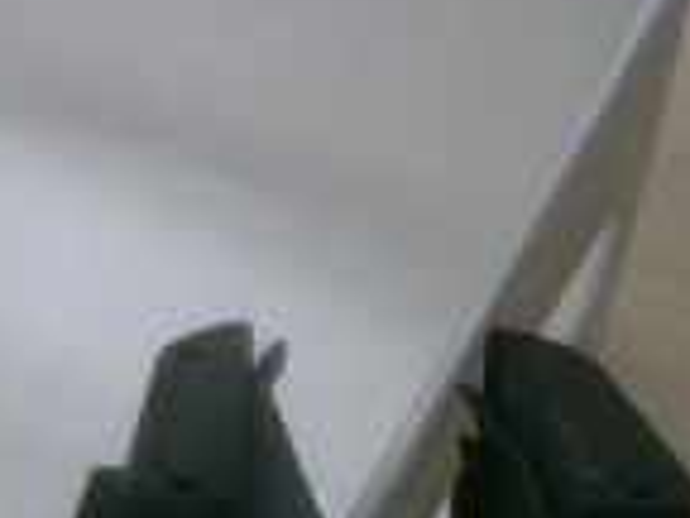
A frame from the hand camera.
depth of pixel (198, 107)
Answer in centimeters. 28.3 centimeters
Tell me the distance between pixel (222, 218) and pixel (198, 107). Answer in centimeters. 3.0 centimeters
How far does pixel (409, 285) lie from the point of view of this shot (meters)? 0.266 meters
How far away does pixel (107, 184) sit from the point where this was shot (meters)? 0.293 meters
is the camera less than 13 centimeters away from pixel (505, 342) Yes
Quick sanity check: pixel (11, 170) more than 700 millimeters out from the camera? No
